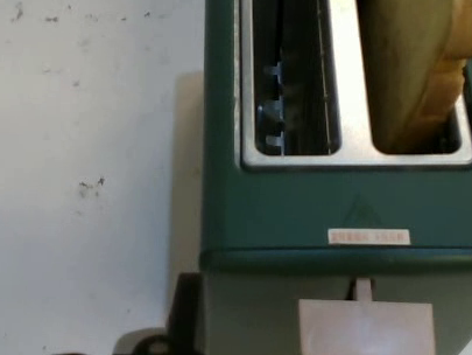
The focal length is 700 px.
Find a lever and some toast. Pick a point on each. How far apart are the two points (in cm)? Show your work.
Lever: at (367, 334), depth ≈ 26.7 cm
Toast: at (421, 18), depth ≈ 30.0 cm
Gap across the image ≈ 13.0 cm
Depth gap = 30.0 − 26.7 = 3.3 cm
Total distance = √(gap across the image² + depth gap²) = √(13.0² + 3.3²) = 13.4 cm
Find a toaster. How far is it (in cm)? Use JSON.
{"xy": [357, 216], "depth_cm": 27.1}
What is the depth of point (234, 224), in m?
0.272
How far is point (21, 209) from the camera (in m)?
0.463
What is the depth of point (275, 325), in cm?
32.0
